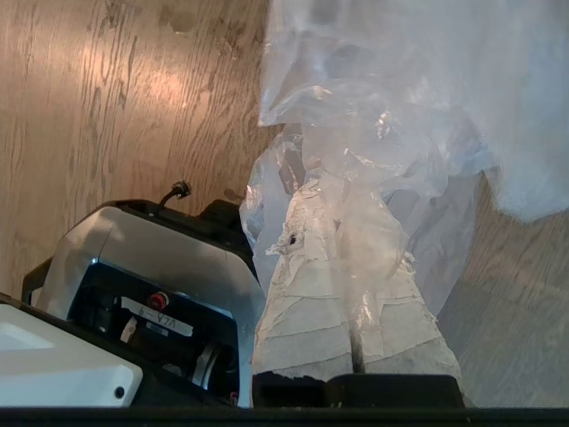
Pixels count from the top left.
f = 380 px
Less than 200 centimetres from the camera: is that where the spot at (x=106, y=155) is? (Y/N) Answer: Y
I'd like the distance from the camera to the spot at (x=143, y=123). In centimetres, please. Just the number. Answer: 85.0
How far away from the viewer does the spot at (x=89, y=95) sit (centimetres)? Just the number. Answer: 88.0
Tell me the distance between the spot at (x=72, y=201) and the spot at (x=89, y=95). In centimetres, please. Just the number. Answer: 26.0
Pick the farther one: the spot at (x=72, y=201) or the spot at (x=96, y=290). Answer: spot at (x=72, y=201)
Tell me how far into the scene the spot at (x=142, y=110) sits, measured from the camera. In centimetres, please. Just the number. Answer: 84.5
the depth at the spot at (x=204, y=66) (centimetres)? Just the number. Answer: 78.2
